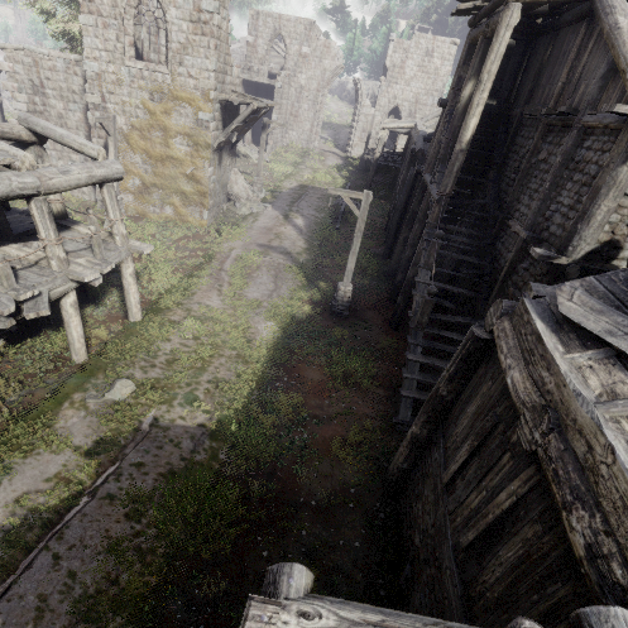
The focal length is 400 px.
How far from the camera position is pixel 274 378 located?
12.1 metres

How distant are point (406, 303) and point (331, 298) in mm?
3231

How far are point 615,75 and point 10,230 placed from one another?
1528 centimetres

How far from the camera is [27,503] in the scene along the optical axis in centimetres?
730

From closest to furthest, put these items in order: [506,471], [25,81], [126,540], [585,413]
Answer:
[585,413]
[506,471]
[126,540]
[25,81]

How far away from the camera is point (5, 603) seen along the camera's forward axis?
5906mm

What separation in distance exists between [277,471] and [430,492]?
3625mm

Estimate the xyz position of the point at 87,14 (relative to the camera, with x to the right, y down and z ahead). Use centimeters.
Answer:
(-989, -1302, 1778)

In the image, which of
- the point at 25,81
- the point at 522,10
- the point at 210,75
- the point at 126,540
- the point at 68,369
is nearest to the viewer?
the point at 126,540

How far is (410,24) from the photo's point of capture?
79.1 m

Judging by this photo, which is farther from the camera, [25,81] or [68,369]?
[25,81]

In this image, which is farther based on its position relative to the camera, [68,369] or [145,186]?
[145,186]

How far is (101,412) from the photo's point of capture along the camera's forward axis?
31.4 ft

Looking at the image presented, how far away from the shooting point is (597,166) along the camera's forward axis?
9006 millimetres

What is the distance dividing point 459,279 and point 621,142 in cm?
861

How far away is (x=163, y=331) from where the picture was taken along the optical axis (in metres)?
12.7

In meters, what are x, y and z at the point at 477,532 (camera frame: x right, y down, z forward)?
(1.97, 2.66, 4.88)

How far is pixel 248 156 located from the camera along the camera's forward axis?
35.0 m

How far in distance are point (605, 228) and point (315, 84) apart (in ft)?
124

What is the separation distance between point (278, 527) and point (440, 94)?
41715 millimetres

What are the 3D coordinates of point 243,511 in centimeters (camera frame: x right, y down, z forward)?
(-144, 399, 798)

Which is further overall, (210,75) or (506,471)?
(210,75)

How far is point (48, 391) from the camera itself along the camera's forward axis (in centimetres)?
1001
